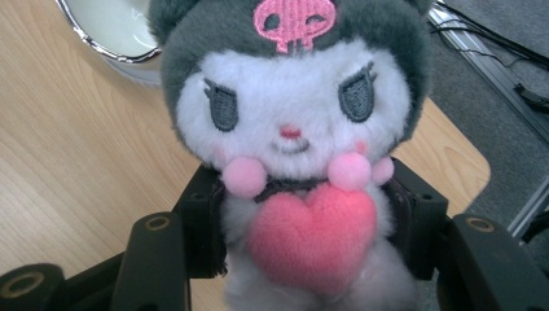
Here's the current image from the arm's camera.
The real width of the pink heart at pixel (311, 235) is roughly 2.8 centimetres.
